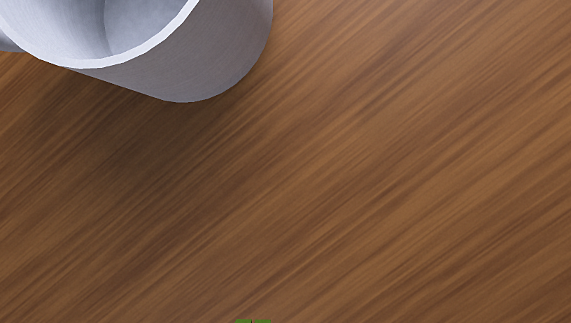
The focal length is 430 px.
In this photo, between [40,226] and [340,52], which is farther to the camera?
[40,226]

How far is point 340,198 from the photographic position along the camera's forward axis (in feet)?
0.664

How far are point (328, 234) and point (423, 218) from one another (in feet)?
0.145

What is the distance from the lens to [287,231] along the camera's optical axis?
8.14 inches

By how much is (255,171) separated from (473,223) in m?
0.103

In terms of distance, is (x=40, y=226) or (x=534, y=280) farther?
(x=40, y=226)

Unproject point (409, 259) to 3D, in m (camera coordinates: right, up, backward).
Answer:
(0.057, -0.045, -0.197)

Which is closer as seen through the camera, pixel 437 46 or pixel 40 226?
pixel 437 46

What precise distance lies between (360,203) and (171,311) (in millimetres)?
110

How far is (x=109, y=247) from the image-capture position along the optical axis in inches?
8.77

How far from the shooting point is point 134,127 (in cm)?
22.1

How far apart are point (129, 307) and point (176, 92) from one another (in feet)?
0.379

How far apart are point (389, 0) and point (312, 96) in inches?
2.23

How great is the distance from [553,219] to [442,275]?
2.09 inches

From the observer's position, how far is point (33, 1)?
6.70 inches

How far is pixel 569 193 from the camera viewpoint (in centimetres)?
18.6

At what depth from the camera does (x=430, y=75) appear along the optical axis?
0.643 ft

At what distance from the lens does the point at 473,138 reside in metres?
0.193

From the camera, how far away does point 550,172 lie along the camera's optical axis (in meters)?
0.187

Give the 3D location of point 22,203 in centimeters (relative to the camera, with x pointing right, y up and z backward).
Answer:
(-14.3, -2.3, -23.2)

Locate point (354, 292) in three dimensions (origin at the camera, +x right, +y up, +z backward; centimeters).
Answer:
(3.2, -6.2, -20.1)
